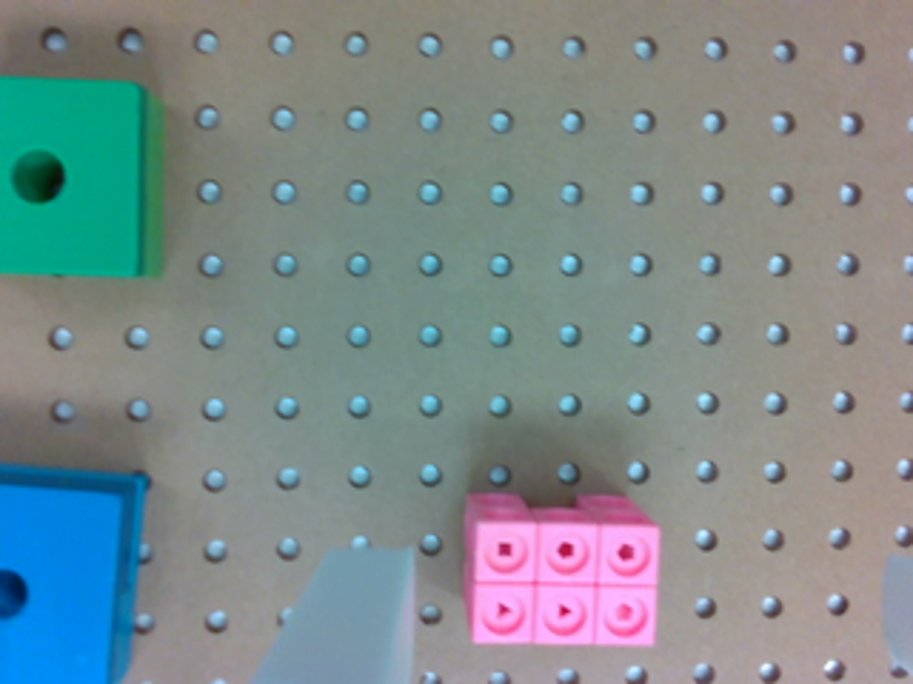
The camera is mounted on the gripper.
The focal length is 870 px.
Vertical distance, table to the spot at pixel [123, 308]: 0 mm
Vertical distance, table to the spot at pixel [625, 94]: 0 mm
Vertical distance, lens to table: 312 mm
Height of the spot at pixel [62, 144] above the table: 30 mm
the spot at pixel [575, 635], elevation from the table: 39 mm
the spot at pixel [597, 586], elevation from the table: 39 mm
